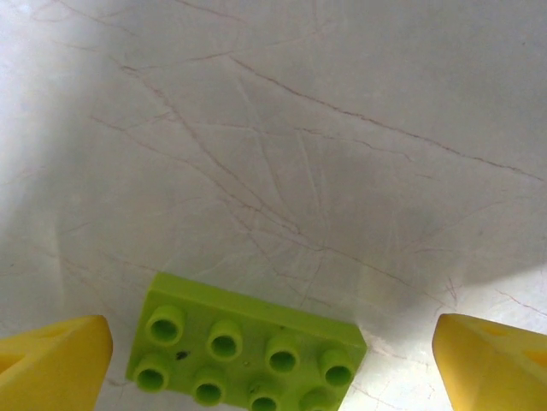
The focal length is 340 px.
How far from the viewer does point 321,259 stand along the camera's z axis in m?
0.096

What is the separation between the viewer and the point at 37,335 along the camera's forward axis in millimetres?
77

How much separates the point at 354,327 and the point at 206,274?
47 mm

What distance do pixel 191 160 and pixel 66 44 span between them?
4.0 centimetres

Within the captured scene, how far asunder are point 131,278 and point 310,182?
0.058 m

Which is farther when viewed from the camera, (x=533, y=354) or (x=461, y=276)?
(x=461, y=276)

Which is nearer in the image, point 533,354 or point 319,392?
point 533,354

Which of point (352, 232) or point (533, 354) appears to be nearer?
point (533, 354)

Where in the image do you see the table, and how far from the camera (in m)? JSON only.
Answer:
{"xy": [299, 128], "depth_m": 0.086}

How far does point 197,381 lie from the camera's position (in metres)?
0.092

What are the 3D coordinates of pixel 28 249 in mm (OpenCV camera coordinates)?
(-68, 12, 94)

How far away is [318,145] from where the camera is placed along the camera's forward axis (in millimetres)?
87

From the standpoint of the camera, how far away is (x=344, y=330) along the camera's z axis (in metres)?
0.098

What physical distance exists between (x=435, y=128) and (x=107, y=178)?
87 mm

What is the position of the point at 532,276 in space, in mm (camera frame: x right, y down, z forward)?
(79, 21, 99)

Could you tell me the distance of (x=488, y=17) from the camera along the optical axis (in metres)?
0.079

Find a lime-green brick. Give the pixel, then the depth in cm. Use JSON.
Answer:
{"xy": [246, 349], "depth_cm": 9.6}

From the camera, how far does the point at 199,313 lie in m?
0.091

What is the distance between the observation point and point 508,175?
0.090 meters
